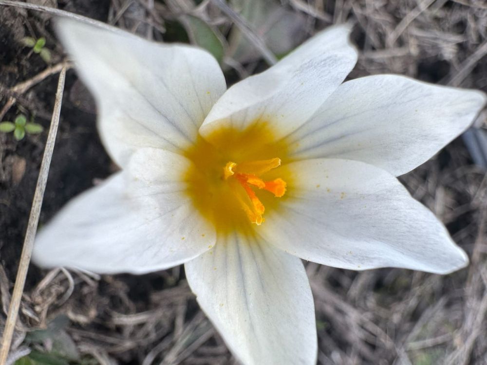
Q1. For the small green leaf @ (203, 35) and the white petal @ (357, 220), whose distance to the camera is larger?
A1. The small green leaf

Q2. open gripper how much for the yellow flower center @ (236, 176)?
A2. Around 1.5 cm

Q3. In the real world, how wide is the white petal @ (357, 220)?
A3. Around 1.4 cm

